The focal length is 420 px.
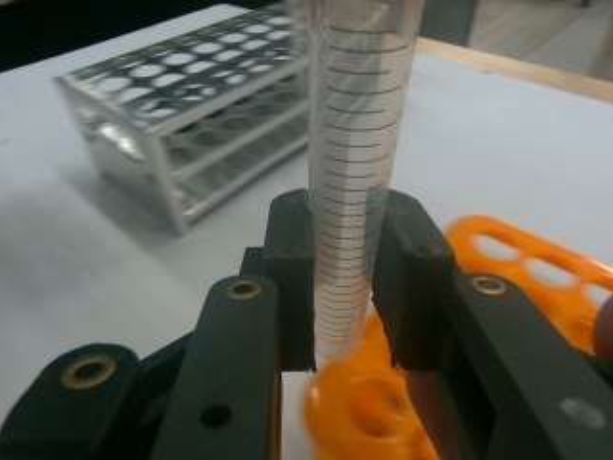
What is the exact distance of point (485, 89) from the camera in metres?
0.38

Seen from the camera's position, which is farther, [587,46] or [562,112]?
[587,46]

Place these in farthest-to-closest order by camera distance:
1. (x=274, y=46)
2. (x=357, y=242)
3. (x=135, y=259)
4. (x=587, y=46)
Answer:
(x=587, y=46) → (x=274, y=46) → (x=135, y=259) → (x=357, y=242)

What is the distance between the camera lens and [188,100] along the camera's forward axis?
0.23 meters

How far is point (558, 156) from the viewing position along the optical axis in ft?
0.99

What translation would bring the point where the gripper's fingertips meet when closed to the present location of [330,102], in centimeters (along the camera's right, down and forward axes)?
(-0.7, -2.5, -5.3)

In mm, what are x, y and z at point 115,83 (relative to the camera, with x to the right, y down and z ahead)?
(-111, -85, 243)

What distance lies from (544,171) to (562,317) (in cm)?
17.8

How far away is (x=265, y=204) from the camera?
0.27 meters

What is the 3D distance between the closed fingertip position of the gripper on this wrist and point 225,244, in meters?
0.15

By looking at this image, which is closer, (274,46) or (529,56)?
(274,46)

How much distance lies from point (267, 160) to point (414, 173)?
10.3cm

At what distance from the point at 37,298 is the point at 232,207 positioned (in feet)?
0.39

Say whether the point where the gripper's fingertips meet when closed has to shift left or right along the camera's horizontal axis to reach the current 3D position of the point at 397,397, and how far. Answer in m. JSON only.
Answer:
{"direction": "right", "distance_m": 0.018}

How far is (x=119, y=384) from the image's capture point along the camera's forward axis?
2.20 inches

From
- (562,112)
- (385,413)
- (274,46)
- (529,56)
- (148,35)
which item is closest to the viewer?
(385,413)

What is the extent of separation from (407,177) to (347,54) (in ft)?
0.80

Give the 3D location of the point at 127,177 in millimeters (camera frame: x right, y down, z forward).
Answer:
(-111, -33, 259)

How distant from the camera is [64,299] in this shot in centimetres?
22.2

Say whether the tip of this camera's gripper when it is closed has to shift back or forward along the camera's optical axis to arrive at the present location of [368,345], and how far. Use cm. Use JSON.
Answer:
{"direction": "forward", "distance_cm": 2.8}

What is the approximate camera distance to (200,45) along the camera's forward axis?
282 mm

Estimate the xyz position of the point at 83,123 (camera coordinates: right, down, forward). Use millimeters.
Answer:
(-142, -68, 265)

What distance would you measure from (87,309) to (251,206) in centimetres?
11.2

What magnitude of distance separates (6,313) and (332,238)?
217mm

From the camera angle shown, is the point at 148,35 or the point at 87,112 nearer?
the point at 87,112

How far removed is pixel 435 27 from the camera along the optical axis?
164.0cm

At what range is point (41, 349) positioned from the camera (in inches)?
7.87
